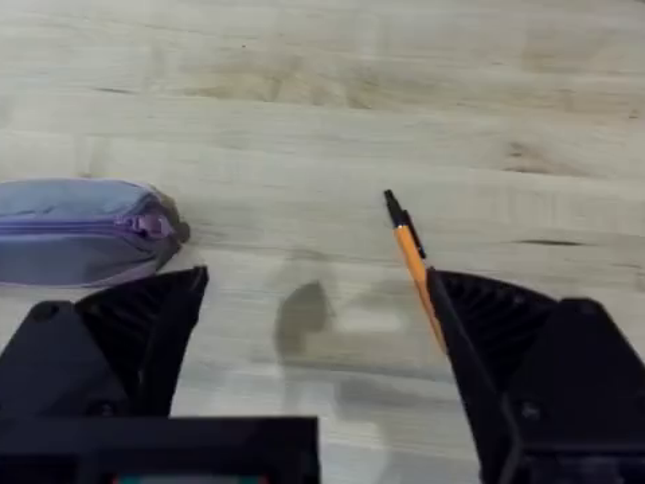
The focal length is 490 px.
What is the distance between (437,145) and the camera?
0.43 meters

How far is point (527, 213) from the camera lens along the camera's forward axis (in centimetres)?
41.7

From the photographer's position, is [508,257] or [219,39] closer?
[508,257]

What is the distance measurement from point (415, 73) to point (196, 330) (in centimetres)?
29.5

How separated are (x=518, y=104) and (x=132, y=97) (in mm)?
344

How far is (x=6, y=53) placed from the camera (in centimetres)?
45.4

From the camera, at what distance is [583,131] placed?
42.4 centimetres

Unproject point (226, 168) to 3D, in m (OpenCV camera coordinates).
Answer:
(-0.085, -0.065, 0.431)

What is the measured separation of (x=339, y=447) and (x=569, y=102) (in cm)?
35.0

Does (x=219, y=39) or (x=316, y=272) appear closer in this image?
(x=316, y=272)

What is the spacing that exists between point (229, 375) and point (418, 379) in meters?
0.16

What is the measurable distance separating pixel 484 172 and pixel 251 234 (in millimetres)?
206

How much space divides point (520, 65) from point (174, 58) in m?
0.31

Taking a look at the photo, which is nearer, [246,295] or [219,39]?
[246,295]

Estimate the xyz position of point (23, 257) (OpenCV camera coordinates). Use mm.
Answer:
(-219, 11, 355)

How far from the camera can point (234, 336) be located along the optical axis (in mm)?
412

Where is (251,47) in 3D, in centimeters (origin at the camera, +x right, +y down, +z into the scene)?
(-6.5, -17.8, 44.5)

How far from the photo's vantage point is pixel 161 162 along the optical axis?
1.426 ft

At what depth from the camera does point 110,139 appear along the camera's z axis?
0.44 m

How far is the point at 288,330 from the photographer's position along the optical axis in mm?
412

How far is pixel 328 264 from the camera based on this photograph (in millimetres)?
417
